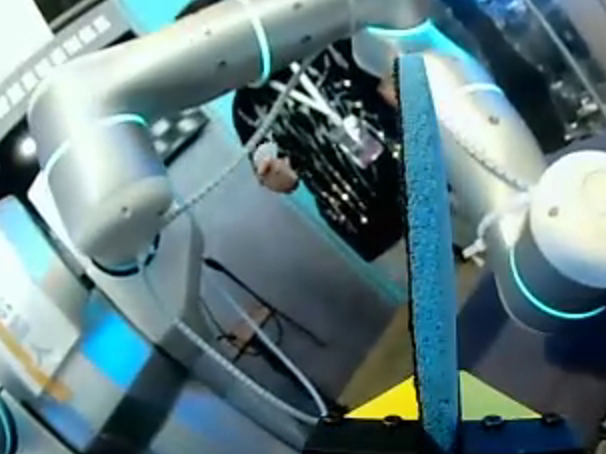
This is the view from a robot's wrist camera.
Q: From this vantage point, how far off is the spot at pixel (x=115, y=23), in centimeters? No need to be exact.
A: 225 cm, roughly.
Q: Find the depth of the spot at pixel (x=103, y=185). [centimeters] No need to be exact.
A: It's 35 cm away.
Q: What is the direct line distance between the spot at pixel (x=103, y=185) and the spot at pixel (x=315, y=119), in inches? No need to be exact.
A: I'd say 32 in.
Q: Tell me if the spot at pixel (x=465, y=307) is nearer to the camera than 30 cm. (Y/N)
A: N.
